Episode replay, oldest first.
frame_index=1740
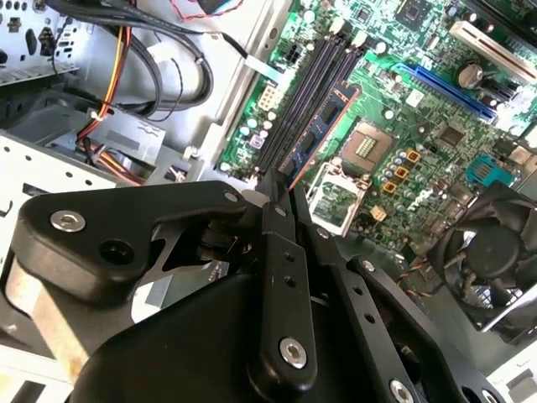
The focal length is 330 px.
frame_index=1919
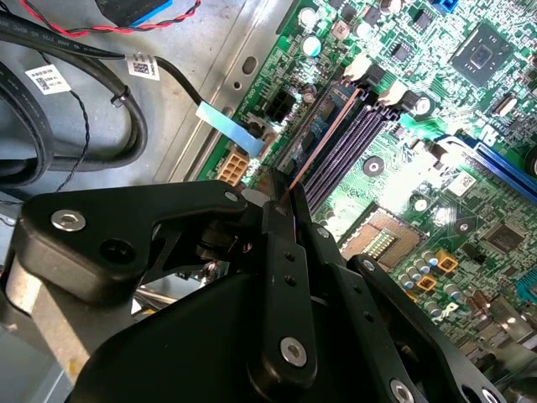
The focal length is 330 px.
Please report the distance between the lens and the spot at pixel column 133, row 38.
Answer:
It's 16.5 centimeters away.
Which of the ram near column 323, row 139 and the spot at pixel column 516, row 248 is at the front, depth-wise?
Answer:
The ram near column 323, row 139, I think.
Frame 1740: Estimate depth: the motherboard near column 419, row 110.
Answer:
Around 30.2 centimeters.
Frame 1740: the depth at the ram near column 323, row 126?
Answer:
Maybe 15.9 centimeters.
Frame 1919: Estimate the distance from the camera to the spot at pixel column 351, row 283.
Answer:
That's 9.4 centimeters.
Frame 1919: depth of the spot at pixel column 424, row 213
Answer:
The depth is 20.1 centimeters.
